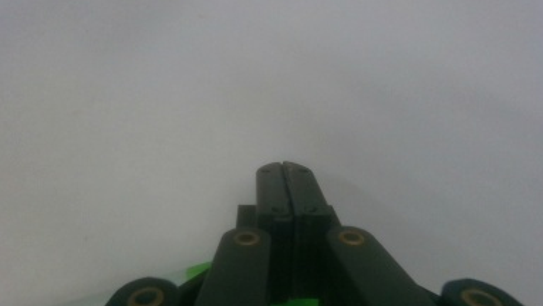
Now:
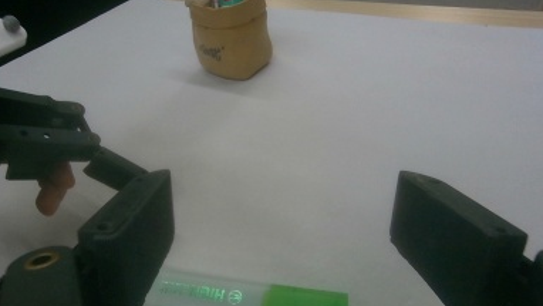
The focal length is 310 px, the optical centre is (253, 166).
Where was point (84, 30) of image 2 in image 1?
out of view
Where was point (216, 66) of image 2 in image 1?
out of view
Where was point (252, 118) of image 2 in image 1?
[217, 27]
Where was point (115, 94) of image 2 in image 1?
out of view
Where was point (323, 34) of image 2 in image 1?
out of view
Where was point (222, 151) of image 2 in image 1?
[152, 89]
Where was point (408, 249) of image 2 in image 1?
on the gripper
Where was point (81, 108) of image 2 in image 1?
moved
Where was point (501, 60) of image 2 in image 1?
out of view
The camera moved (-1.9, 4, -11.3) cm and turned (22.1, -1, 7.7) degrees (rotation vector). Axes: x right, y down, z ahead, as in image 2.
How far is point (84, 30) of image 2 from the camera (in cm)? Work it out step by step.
Same point in image 1: out of view, so can't triangulate
Depth: about 52.8 cm
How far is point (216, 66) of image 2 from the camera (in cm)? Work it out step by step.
Same point in image 1: out of view, so can't triangulate
Depth: about 33.0 cm
